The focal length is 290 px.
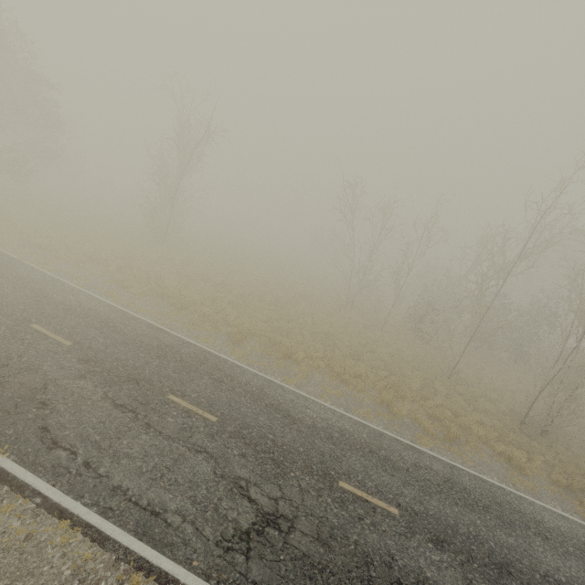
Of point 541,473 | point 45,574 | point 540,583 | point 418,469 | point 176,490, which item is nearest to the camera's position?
point 45,574

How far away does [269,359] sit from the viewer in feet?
46.9

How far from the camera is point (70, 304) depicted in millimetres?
12555

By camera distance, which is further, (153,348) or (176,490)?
(153,348)

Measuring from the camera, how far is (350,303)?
28.2 meters

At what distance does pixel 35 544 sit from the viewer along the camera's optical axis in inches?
210

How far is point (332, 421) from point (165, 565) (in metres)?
6.78

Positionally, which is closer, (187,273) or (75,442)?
(75,442)

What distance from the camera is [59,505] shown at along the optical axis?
5887 millimetres

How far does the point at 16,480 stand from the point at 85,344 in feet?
16.8

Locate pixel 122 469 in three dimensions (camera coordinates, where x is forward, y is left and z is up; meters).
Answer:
(6.88, 4.01, -4.16)

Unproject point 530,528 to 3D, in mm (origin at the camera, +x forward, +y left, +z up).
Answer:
(9336, -7600, -7542)

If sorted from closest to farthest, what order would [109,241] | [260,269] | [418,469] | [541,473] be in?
[418,469] < [541,473] < [109,241] < [260,269]

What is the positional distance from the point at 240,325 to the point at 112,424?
8.16 m

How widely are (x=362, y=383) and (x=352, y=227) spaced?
15.8m

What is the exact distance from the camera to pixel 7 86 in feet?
73.7

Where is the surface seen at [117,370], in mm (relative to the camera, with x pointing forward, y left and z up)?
(9742, 5830, -2603)

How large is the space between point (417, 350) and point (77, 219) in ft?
97.0

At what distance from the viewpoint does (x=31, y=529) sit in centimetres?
550

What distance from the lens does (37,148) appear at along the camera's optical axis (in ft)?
81.3

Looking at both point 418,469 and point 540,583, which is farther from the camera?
point 418,469
